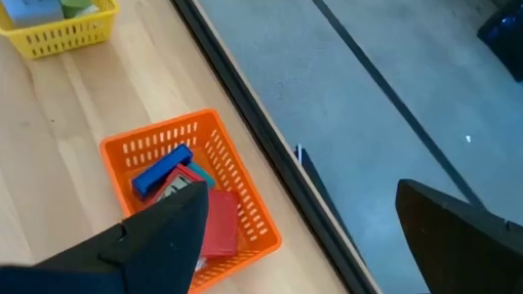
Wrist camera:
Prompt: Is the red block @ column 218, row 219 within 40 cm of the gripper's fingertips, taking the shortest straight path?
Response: yes

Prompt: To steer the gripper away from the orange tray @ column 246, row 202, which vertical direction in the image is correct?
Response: up

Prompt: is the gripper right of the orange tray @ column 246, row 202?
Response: yes

